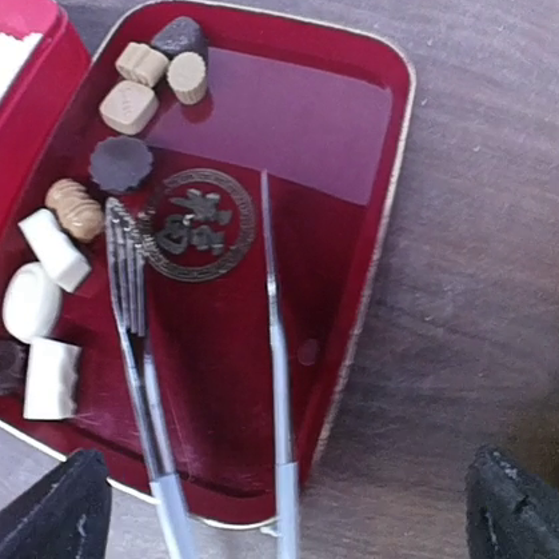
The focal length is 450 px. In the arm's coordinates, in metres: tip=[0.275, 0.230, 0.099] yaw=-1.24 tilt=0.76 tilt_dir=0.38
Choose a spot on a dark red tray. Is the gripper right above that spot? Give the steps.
Dark red tray: at (286, 106)
Spot straight below the gripper: (294, 447)
Gap right in the image: about -0.001 m
Gap up in the image: about 0.161 m
Image right, in the arm's axes = (cos(yaw), sin(yaw)) = (cos(-1.24), sin(-1.24)) = (0.325, -0.946)
Image up, in the arm's axes = (-sin(yaw), cos(yaw)) = (0.946, 0.325)
Move = gap right * image right + gap up * image up = -0.001 * (0.325, -0.946) + 0.161 * (0.946, 0.325) = (0.152, 0.053) m
Target = tip + move = (0.275, 0.230) + (0.152, 0.053) = (0.427, 0.283) m
Length of the move = sqrt(0.152^2 + 0.053^2) = 0.161 m
Lined up (within 0.02 m)? 0.161 >= 0.02, so no
